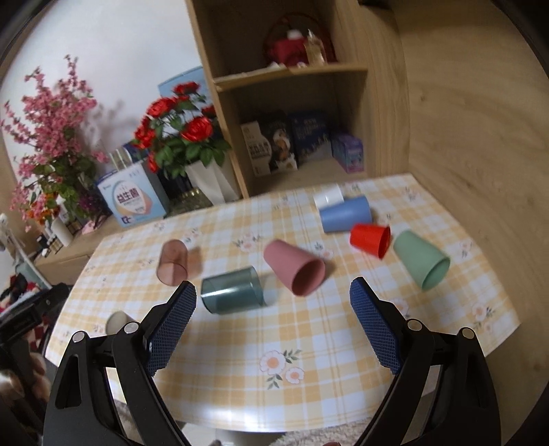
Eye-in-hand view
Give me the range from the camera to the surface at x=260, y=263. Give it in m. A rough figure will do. 0.43
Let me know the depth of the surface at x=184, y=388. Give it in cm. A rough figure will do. 24
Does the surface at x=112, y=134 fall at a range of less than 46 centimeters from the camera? Nope
